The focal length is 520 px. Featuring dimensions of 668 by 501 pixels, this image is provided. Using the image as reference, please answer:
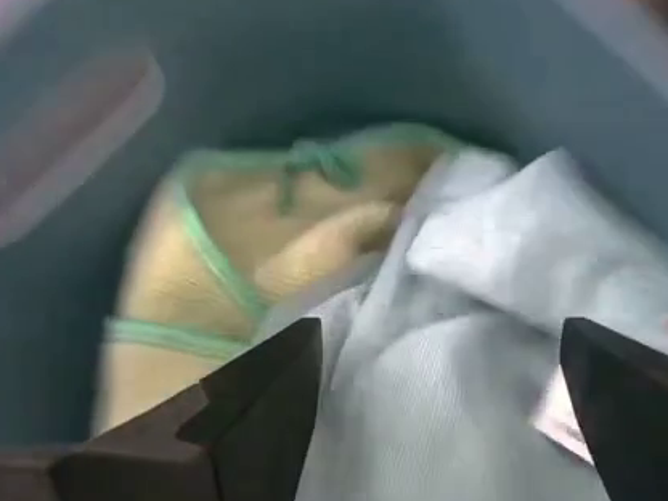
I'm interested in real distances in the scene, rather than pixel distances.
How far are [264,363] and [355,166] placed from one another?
0.105m

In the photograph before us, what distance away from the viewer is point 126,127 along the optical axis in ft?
0.503

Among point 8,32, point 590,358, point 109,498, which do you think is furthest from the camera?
point 8,32

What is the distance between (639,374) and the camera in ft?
0.240

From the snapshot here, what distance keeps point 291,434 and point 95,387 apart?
13.6 centimetres

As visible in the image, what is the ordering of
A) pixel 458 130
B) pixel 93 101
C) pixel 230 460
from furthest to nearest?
pixel 458 130 > pixel 93 101 > pixel 230 460

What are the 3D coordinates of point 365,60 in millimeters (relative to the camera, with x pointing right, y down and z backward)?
(10, -60, -164)

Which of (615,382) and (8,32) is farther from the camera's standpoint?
(8,32)

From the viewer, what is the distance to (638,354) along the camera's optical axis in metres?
0.080

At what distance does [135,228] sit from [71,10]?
75mm

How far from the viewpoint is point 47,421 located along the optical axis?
183 mm

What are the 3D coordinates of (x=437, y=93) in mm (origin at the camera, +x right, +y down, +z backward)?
(33, -50, -162)

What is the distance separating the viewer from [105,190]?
0.534 ft

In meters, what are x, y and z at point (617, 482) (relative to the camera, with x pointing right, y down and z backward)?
(0.047, 0.038, -0.081)

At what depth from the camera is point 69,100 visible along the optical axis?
138mm

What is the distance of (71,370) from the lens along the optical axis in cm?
18.9

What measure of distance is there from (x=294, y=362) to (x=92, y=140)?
3.87 inches

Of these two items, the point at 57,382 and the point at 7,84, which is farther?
the point at 57,382

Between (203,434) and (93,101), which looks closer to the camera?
(203,434)

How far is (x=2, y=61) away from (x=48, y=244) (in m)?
0.057

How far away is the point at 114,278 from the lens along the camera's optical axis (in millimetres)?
188

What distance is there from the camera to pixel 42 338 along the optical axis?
0.178m

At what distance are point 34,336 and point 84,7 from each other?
0.342 feet
